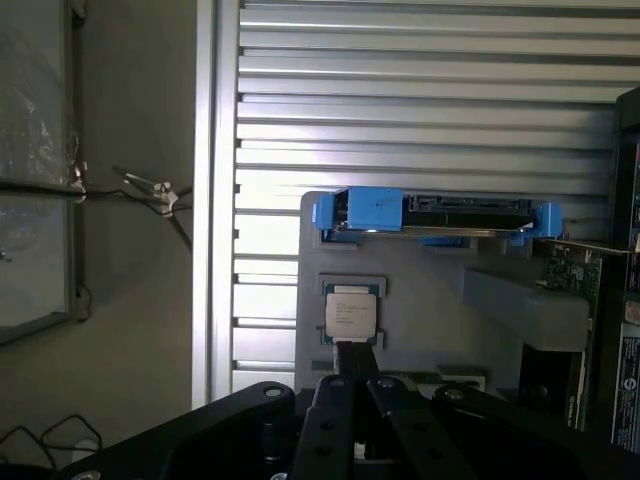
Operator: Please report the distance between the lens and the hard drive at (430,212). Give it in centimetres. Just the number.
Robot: 19.3
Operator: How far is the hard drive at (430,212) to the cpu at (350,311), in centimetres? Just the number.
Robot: 15.9
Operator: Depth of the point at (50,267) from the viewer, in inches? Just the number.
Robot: 42.0
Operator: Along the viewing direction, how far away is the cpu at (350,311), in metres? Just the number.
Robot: 0.332
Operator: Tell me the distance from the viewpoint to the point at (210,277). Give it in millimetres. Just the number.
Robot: 358
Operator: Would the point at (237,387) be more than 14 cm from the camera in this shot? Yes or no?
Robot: Yes
